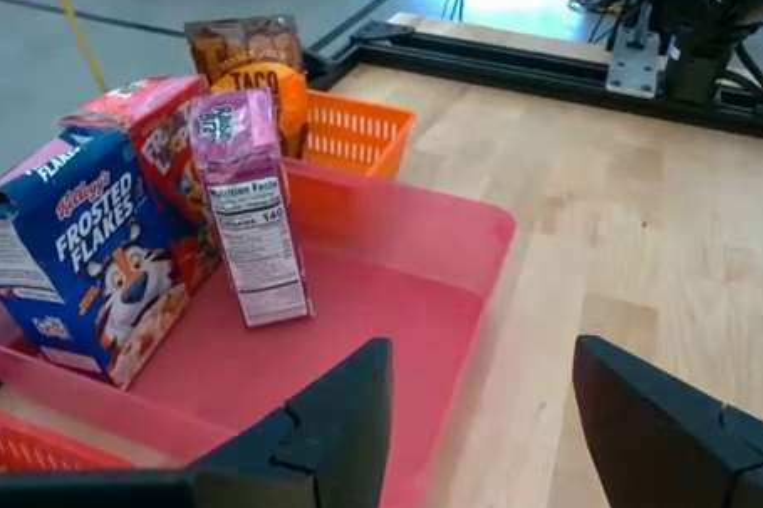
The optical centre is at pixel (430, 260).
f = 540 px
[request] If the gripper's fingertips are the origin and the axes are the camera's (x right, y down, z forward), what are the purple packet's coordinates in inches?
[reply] (-3.9, -1.8, 6.0)
